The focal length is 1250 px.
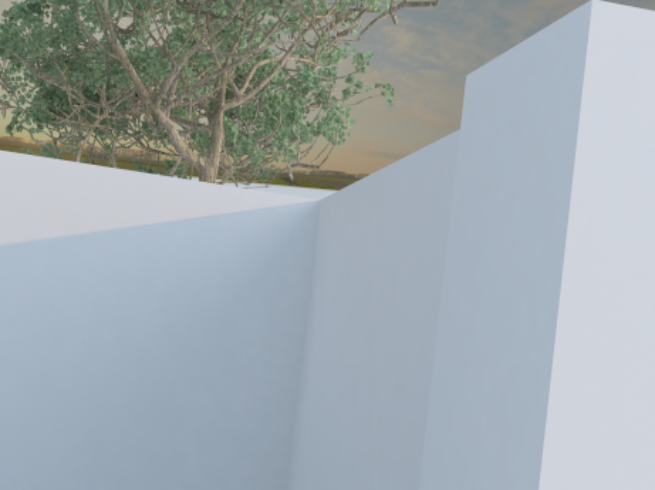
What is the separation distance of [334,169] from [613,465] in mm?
17713

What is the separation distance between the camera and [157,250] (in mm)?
7512

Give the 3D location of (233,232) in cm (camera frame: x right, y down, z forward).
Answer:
(-57, -8, 766)

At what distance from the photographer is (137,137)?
16423mm

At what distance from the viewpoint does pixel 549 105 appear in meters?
4.08

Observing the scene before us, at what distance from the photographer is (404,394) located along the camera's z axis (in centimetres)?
582

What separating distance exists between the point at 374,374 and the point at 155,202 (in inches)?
78.9

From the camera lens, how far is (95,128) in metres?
16.0

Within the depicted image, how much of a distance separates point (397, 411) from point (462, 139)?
5.29 ft

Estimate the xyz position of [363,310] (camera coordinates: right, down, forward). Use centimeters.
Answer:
(18, 35, 663)

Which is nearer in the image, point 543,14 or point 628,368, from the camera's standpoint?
point 628,368

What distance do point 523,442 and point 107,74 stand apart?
296 inches

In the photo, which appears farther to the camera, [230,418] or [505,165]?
[230,418]

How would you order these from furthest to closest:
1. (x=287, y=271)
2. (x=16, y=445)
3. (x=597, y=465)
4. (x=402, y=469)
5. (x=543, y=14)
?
(x=543, y=14), (x=287, y=271), (x=16, y=445), (x=402, y=469), (x=597, y=465)

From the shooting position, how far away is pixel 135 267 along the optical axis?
7466mm

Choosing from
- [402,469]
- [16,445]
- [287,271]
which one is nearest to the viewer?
[402,469]

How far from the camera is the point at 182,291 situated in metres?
7.53

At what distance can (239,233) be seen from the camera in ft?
25.1

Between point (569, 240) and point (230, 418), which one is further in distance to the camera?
point (230, 418)

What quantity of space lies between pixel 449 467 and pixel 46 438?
3537 mm

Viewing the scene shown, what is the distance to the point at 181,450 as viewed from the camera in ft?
24.4

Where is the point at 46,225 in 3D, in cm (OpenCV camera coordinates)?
(-166, -12, 734)

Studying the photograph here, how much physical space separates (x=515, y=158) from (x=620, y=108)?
1.52 ft
